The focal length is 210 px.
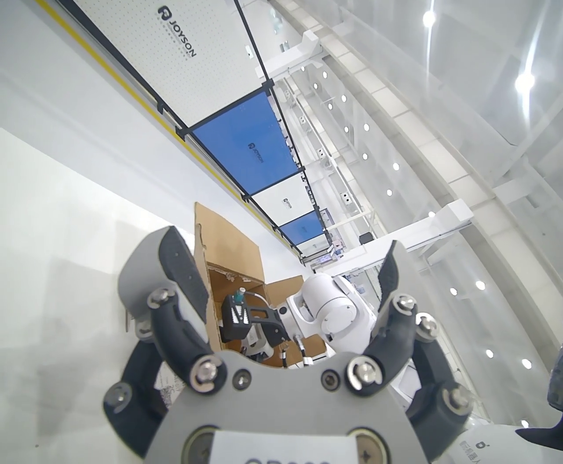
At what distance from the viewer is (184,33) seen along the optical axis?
159.6 cm

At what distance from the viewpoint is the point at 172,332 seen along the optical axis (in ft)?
0.23

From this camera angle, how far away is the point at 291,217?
14.648ft

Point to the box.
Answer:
[229,259]

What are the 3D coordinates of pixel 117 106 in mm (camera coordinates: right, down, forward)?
(-1313, -975, 1536)

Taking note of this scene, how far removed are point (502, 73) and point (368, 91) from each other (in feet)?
10.31

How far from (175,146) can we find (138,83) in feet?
2.06

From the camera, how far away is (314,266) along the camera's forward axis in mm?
6472

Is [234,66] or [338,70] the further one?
[338,70]

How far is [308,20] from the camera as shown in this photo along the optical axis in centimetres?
644.5

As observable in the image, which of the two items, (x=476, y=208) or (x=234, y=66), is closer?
(x=234, y=66)

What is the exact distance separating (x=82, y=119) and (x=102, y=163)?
0.964 ft

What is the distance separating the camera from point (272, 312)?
37.1 centimetres

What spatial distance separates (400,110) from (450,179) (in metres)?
2.27

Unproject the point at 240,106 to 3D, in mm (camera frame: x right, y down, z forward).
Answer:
(-503, -1364, 2241)

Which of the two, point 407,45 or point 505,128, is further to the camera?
point 407,45

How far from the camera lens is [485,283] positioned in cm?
456.6

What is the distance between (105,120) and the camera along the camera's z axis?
136.5cm
